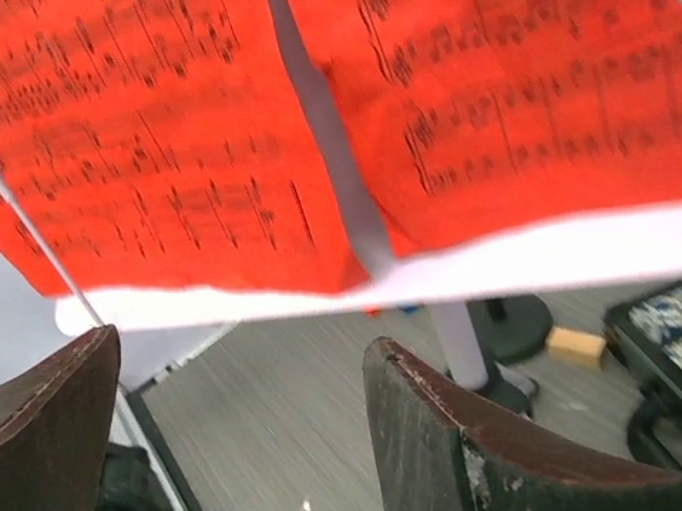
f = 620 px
**Question:** Estimate depth: the music stand near (641, 235). Use cm. Roughly is fine. Write numbers in words.
**Answer:** Nineteen centimetres

**Question:** What depth would a depth sensor at the camera report for the surface at (400, 16) (cm)? Roughly is fine. Write numbers in words.
**Answer:** Seventeen centimetres

**Question:** How much is the distance from the music stand near (641, 235) to the surface at (574, 161) (cm)? Roughly is fine. Write numbers in words.
**Answer:** Three centimetres

**Question:** Tell me how far it is between the surface at (352, 429) and the surface at (111, 143). Use cm. Roughly is fine. Write numbers in words.
**Answer:** Fifty-five centimetres

**Question:** Is the camera more than 10 centimetres away from the surface at (244, 170)?
**Answer:** Yes

**Question:** Checking: how far is the surface at (265, 76) from my camera right now (cm)? Roughly is fine. Write numbers in words.
**Answer:** Nineteen centimetres

**Question:** How far off is the surface at (574, 161) from whoever took this picture (cm)? Roughly is fine. Write numbers in words.
**Answer:** Nineteen centimetres

